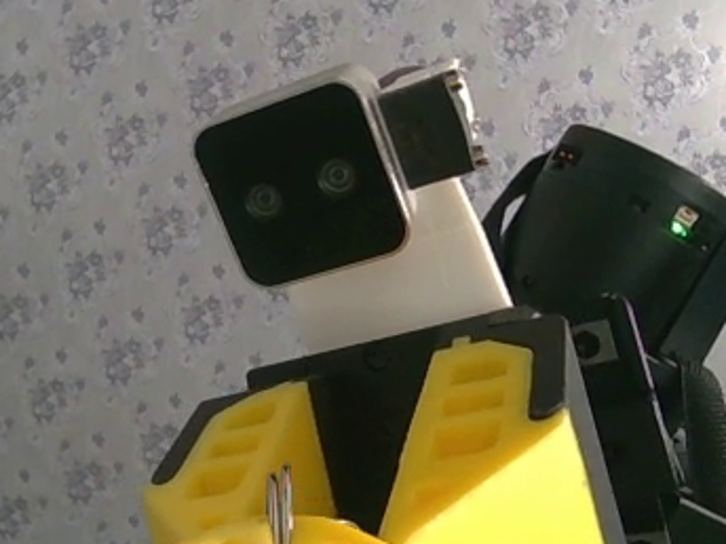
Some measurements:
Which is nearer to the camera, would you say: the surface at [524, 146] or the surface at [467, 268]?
It looks like the surface at [467, 268] is nearer.
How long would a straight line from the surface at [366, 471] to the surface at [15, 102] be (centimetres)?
I'd say 64.2 cm.
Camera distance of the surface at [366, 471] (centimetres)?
The surface at [366, 471] sits about 18.7 cm away.
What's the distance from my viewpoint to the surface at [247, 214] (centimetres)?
About 19.2 cm from the camera.
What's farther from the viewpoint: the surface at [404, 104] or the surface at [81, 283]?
The surface at [81, 283] is more distant.
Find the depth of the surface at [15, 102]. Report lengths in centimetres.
I'd estimate 71.2 cm.
